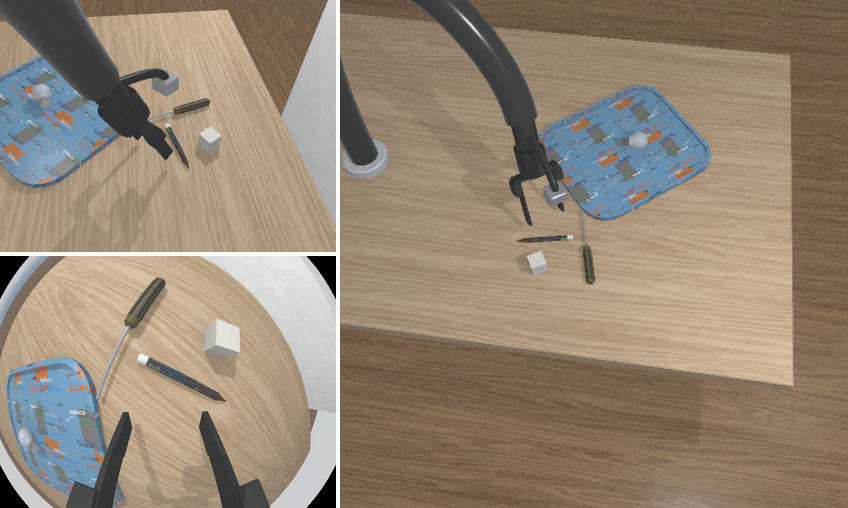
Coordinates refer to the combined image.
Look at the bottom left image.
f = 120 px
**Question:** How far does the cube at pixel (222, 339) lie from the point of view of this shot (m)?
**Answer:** Roughly 0.094 m

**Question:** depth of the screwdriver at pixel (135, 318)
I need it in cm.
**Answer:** Roughly 9.9 cm

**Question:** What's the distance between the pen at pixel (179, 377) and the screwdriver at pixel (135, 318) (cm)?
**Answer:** Roughly 7.2 cm

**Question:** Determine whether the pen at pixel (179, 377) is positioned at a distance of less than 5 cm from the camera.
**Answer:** No

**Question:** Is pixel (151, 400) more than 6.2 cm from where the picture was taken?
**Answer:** Yes

